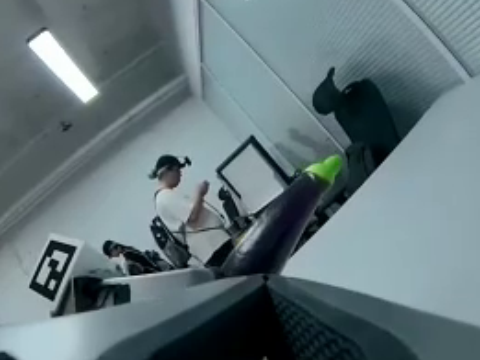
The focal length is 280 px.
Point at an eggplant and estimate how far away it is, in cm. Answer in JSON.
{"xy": [265, 247], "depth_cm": 18.9}
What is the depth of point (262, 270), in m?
0.184
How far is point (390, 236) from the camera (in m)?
0.524
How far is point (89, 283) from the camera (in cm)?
20.6
